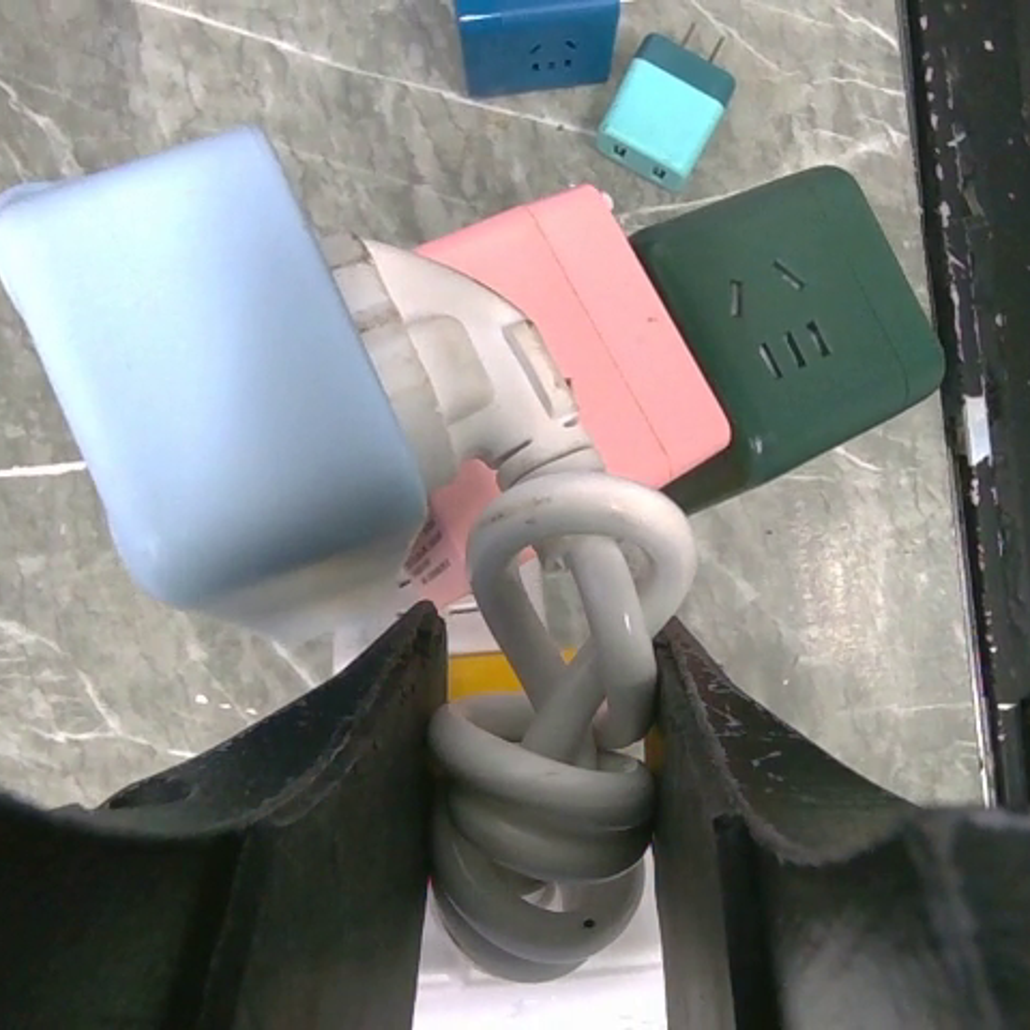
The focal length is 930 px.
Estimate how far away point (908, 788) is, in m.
0.397
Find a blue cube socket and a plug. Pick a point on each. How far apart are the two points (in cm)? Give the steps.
Blue cube socket: at (535, 41), depth ≈ 34.4 cm
Plug: at (773, 273), depth ≈ 18.8 cm
Offset across the image ≈ 14.1 cm
Depth offset = 34.4 - 18.8 = 15.6 cm
Straight-line distance = √(offset across the image² + depth offset²) = √(14.1² + 15.6²) = 21.0 cm
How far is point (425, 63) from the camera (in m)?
0.382
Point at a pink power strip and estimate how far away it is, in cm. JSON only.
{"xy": [546, 252], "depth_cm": 17.0}
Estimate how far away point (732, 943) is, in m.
0.065
